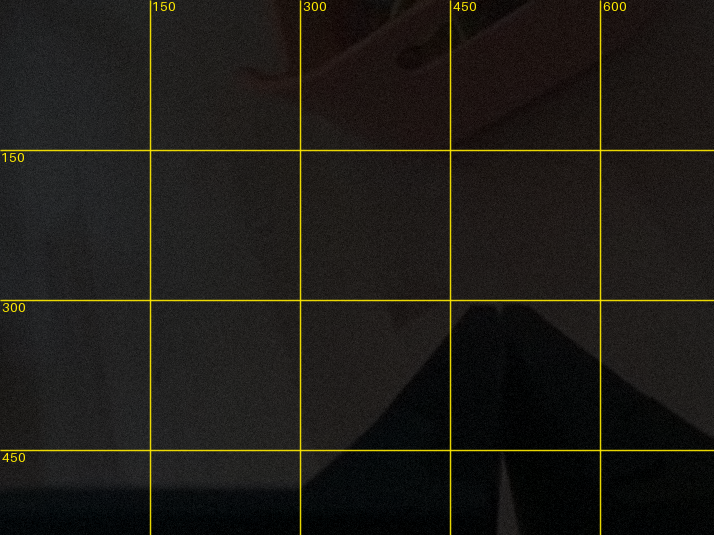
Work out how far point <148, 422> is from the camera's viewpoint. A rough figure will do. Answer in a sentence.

That's 12 inches.

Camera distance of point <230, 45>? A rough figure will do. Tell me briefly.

Looks like 15 inches.

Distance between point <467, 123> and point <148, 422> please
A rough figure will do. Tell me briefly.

About 7 inches.

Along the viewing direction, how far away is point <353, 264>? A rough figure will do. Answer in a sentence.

It's roughly 11 inches from the lens.

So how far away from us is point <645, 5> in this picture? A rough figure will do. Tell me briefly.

Approximately 9 inches.

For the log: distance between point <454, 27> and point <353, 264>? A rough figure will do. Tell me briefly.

roughly 4 inches

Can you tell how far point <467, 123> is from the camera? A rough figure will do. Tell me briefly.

10 inches, roughly.

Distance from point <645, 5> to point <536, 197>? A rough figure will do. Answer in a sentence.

That's roughly 3 inches.

